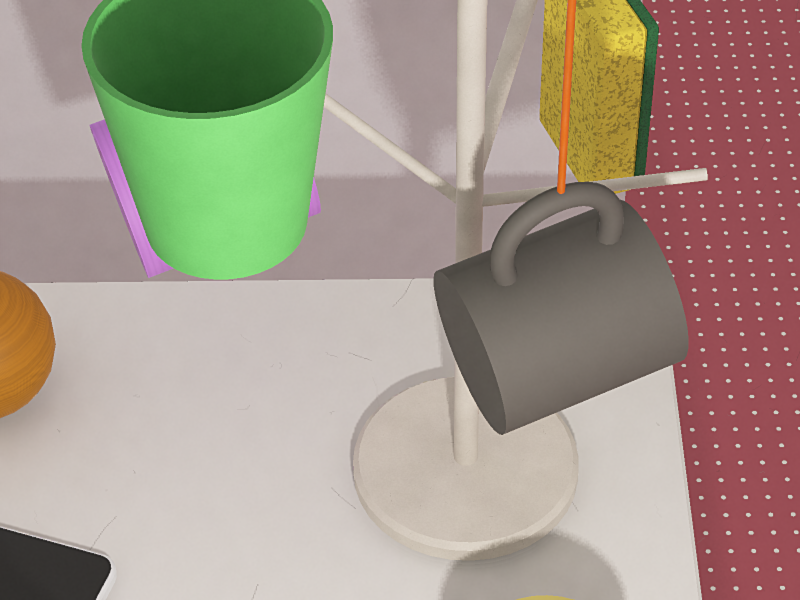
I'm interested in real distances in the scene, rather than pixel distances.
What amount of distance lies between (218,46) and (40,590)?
1.231 feet

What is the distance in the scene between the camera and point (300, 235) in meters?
0.751

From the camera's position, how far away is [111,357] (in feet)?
3.727

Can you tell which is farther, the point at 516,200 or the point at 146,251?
the point at 146,251

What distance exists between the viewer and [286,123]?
688 millimetres

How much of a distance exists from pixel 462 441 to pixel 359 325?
0.129m

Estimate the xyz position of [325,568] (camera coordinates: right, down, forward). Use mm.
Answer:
(-37, 134, 1035)

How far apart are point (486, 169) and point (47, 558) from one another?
53.4 centimetres

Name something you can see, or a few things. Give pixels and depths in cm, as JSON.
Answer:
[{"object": "mug", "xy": [561, 308], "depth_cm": 83.2}]

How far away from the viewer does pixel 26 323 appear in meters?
1.068

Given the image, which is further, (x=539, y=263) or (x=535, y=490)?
(x=535, y=490)

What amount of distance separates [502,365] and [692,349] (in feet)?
3.814

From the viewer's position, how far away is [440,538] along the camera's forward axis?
102.9 cm

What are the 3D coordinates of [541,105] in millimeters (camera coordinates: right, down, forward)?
(77, -106, 1124)

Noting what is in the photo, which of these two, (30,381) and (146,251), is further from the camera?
(30,381)

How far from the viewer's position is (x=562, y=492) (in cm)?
104.8

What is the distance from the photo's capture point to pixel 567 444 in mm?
1070

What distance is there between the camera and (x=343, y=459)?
1.084 meters
